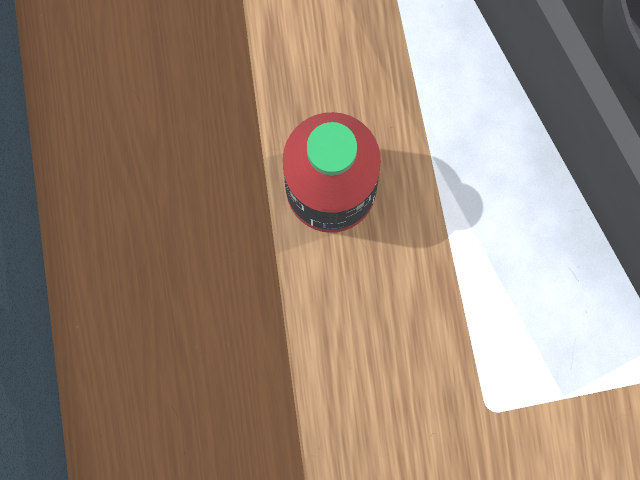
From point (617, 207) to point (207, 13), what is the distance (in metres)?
0.937

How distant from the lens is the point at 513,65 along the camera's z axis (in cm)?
132.3

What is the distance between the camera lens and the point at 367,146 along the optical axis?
1.206m

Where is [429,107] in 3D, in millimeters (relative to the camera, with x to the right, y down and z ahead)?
(74, -89, 1329)

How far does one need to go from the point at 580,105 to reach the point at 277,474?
36.17 inches

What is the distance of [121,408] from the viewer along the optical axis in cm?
203.9

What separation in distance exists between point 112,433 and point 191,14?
1.478ft

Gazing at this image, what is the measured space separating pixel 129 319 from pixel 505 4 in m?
0.891

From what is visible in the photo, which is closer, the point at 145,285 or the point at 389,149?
the point at 389,149

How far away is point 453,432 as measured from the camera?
130.0 cm

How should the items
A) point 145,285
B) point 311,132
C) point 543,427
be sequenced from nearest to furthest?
point 311,132, point 543,427, point 145,285

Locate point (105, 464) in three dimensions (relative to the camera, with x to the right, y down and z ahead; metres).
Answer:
(-0.221, 0.231, 2.031)

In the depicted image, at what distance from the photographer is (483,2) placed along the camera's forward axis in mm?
1313

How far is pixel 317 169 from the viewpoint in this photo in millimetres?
1179

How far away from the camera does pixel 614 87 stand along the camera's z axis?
1.328m

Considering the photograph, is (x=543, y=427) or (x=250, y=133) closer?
(x=543, y=427)

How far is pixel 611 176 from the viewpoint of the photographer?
1209 mm

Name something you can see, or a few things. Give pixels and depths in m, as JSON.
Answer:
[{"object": "bottle", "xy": [331, 171], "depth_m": 1.171}]
